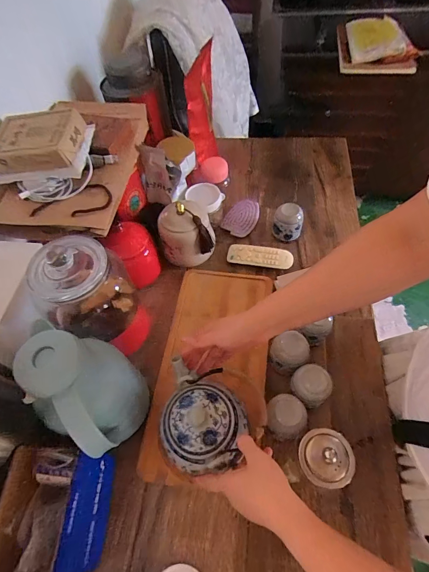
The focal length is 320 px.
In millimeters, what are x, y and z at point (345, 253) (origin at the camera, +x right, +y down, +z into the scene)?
(164, -40, 397)

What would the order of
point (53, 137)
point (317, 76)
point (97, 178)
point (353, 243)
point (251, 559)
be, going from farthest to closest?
1. point (317, 76)
2. point (97, 178)
3. point (53, 137)
4. point (251, 559)
5. point (353, 243)

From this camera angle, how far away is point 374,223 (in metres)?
0.39

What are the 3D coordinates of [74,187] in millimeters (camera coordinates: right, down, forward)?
(-246, -171, 565)

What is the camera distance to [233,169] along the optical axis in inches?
38.63

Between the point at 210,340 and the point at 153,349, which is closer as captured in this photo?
the point at 210,340

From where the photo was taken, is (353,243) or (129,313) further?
(129,313)

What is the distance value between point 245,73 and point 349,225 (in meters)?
0.74

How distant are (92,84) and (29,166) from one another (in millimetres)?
377

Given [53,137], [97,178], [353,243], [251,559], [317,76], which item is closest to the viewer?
[353,243]

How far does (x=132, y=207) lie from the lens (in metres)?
0.72

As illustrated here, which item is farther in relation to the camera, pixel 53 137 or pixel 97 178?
pixel 97 178

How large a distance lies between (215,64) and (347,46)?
61.4 centimetres

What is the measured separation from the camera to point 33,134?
53.8 centimetres

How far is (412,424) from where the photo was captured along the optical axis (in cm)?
43.1

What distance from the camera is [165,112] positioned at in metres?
0.91

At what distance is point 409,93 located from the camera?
1290 millimetres

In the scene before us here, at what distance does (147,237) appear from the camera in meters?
0.68

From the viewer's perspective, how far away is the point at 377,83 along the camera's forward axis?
4.062ft

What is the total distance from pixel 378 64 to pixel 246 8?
715 millimetres

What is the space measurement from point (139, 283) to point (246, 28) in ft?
4.82

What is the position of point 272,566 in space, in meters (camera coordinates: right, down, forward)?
(0.081, 0.397, 0.432)

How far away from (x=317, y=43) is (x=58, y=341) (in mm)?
1610
